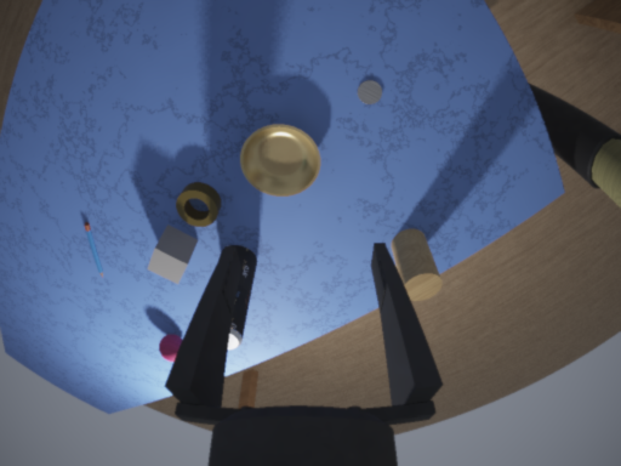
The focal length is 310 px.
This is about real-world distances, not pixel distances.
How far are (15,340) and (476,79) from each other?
5.030 ft

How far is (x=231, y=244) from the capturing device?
40.8 centimetres

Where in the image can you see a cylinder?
(416,265)

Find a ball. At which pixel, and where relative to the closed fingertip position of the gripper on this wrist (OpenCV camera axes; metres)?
[169, 346], offset (-0.269, 0.205, 0.356)

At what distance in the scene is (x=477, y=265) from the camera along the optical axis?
5.359 feet

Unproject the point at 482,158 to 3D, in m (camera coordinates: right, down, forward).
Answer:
(0.201, -0.087, 0.317)

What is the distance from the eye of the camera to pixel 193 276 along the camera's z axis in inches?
17.76

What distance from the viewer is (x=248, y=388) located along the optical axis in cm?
233.4

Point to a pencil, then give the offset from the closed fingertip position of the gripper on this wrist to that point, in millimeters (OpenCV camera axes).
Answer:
[93,248], offset (-344, 11, 242)

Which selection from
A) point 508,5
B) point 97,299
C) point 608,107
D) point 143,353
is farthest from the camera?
point 608,107

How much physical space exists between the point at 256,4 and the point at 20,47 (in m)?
1.62

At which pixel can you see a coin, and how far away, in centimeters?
(369, 92), 27.7 centimeters

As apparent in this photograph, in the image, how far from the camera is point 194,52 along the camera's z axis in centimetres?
25.2

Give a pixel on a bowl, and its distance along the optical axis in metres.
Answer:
[280, 160], 0.325 metres

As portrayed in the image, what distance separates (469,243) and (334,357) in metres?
2.13

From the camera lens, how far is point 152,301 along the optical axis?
501mm

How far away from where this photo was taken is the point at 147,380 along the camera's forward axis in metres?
0.76

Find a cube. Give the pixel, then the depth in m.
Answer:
(172, 254), 0.363 m

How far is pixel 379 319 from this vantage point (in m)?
1.96

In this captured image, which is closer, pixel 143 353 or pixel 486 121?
pixel 486 121

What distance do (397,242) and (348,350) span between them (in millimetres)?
2041

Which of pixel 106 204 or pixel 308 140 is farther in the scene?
pixel 106 204

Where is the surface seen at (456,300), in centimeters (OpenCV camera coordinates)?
(95.6, 44.0, 183.9)
